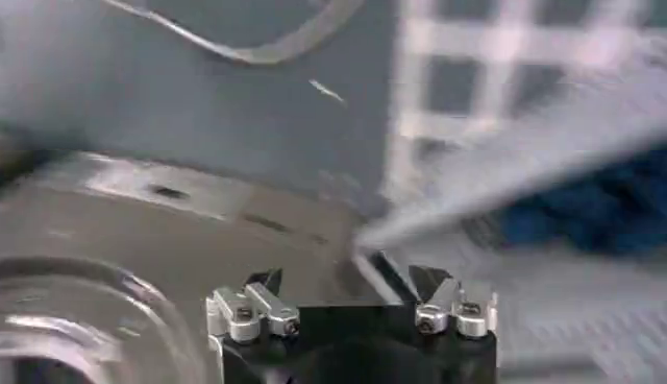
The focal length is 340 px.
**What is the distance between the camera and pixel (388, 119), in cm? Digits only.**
37.5

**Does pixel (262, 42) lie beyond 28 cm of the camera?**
Yep.

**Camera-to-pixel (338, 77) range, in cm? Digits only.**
37.6

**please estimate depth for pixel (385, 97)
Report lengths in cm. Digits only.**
36.5

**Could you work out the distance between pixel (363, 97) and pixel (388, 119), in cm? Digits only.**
3.6

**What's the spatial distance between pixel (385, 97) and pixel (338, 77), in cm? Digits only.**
5.6

